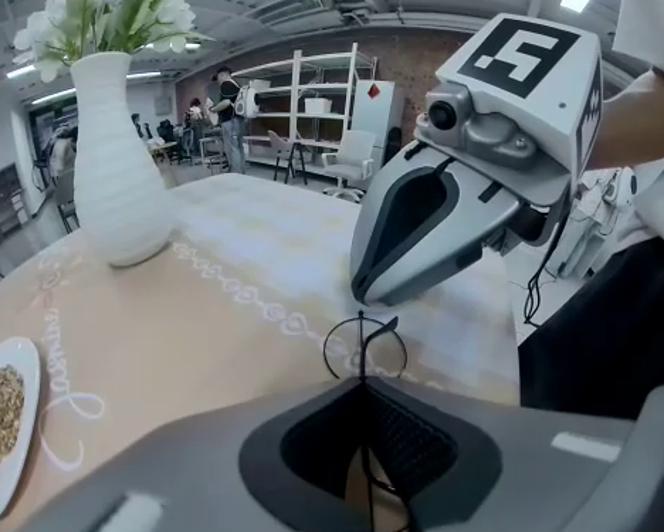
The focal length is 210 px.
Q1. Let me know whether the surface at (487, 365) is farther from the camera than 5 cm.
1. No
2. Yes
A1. 2.

